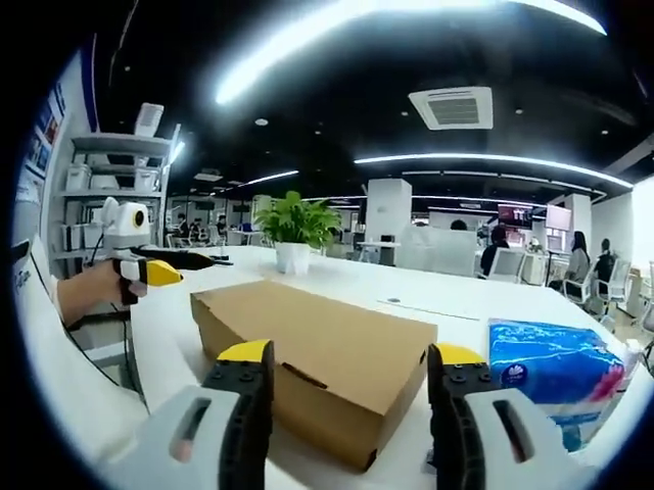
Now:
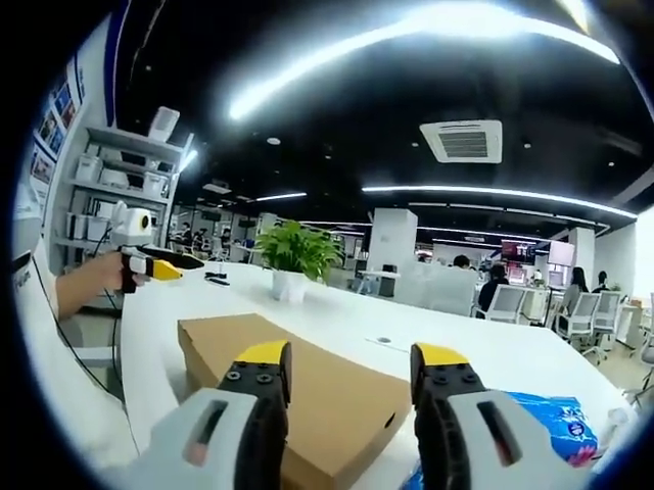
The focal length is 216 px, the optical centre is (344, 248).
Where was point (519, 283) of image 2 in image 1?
[518, 247]
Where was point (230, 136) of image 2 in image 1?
[217, 122]
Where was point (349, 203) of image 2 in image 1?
[343, 177]
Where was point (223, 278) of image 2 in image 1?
[225, 259]
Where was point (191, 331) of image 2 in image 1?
[206, 300]
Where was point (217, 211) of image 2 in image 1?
[210, 200]
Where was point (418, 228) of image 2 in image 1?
[413, 197]
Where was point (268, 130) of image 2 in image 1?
[255, 111]
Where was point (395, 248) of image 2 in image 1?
[392, 218]
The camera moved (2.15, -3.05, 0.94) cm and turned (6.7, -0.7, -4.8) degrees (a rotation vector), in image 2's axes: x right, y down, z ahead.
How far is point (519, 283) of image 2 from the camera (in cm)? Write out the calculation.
In image 1: (518, 247)
Lens distortion: too large to triangulate
Depth ≈ 247.5 cm
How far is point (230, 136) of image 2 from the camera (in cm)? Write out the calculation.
In image 1: (217, 122)
Lens distortion: too large to triangulate
Depth ≈ 284.1 cm
